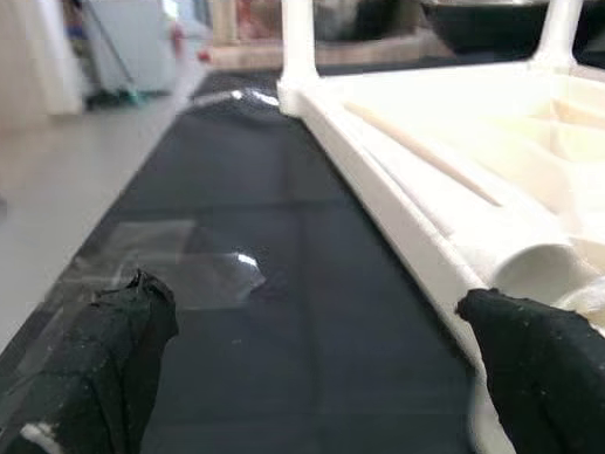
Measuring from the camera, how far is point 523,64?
578 millimetres

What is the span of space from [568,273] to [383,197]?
0.124 m

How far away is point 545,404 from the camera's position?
0.246 feet

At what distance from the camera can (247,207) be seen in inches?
13.21

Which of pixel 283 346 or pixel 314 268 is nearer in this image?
pixel 283 346

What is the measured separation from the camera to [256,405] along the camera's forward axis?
180 mm

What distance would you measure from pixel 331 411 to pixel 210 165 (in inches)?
10.90

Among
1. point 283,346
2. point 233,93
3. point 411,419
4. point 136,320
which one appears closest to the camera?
point 136,320

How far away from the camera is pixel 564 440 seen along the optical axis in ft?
0.231

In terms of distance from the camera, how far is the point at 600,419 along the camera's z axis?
63 mm

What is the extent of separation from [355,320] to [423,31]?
912mm

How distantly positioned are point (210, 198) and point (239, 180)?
0.122ft

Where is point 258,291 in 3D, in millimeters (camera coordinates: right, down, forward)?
(-22, 34, 246)

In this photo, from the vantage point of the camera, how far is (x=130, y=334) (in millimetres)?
78

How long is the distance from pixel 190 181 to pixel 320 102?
0.156 metres

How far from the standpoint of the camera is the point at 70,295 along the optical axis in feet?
0.805

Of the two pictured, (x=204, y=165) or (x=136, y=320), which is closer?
(x=136, y=320)

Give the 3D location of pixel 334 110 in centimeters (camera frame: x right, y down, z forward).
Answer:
(2.8, -10.2, 42.9)

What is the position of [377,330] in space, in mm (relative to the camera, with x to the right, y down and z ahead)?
(34, 47, 219)

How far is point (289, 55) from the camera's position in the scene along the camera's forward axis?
20.96 inches

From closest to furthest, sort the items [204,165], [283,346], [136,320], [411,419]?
[136,320]
[411,419]
[283,346]
[204,165]

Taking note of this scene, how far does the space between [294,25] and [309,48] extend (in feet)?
0.094

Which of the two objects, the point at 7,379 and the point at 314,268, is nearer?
the point at 7,379
